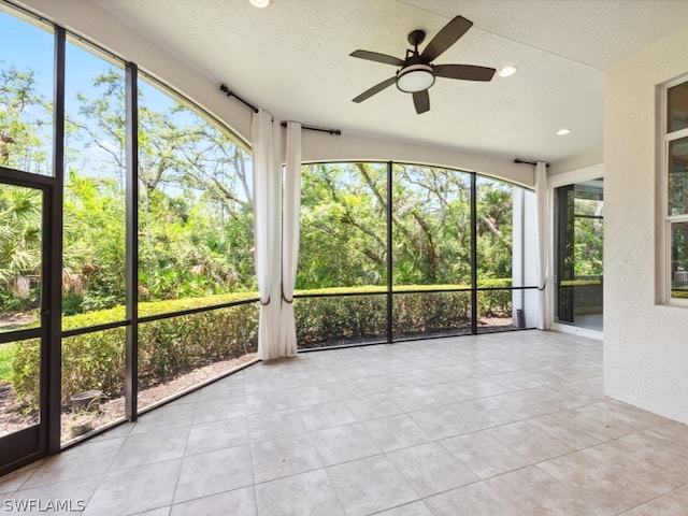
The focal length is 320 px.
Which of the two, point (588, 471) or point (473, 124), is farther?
point (473, 124)

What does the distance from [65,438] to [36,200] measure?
176cm

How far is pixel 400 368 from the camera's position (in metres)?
4.02

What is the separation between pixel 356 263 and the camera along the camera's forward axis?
606 centimetres

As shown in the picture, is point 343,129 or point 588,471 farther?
point 343,129

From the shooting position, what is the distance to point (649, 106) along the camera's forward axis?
2818mm

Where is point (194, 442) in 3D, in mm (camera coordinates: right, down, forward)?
(-1118, 1374, 2369)

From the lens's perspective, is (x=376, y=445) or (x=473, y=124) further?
(x=473, y=124)

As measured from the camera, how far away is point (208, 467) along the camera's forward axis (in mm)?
2084

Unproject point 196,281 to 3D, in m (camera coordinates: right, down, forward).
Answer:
(-1.87, 0.29, 4.01)

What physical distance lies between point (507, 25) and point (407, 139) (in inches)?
103

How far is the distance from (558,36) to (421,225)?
13.5ft

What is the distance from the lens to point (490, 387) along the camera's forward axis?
3371 millimetres

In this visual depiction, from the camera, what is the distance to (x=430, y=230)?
6.59 meters

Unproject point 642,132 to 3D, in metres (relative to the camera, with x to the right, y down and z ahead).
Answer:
(2.69, -1.13, 2.87)

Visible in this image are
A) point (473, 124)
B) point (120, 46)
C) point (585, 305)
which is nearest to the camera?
point (120, 46)

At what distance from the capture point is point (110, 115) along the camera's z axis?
10.1 feet

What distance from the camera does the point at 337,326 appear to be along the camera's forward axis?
5453 millimetres

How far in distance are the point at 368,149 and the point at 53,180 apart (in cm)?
382

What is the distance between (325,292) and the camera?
5.12m

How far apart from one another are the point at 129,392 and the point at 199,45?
3.08 m

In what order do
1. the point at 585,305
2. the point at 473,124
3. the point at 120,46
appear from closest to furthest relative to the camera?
the point at 120,46
the point at 473,124
the point at 585,305

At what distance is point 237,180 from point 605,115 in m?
4.33
